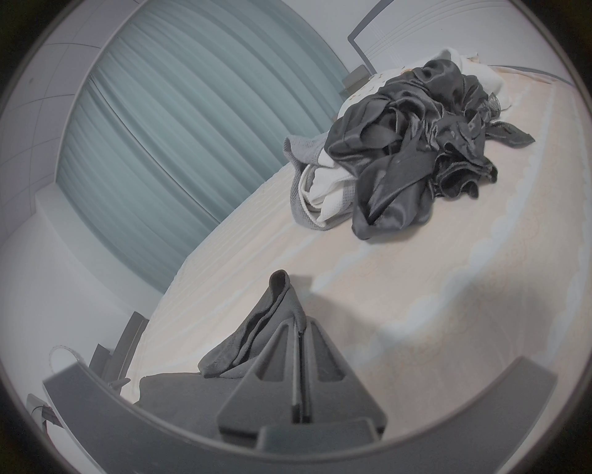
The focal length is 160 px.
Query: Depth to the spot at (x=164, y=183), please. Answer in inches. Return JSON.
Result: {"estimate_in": 46.2}
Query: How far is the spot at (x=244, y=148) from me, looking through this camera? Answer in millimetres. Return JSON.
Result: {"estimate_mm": 1143}
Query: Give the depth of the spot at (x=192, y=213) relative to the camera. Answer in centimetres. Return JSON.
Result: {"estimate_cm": 136.5}
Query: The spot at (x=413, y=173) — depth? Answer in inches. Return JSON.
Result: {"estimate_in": 4.3}
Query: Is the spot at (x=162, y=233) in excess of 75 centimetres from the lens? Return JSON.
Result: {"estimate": true}
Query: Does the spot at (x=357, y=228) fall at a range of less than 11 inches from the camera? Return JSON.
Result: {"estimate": true}
